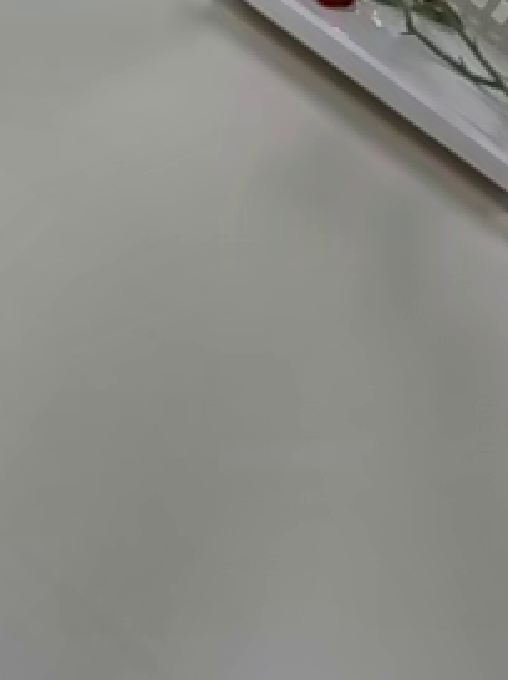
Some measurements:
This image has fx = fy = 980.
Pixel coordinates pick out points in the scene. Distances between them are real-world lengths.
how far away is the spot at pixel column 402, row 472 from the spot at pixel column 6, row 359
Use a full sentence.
The Euclidean distance from the spot at pixel column 6, row 359 to the spot at pixel column 402, row 472 measures 23.4 cm.
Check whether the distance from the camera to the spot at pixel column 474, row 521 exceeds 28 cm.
yes
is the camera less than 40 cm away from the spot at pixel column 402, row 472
no
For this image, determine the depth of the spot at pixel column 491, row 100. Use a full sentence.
In camera coordinates, the spot at pixel column 491, row 100 has a depth of 86.7 cm.
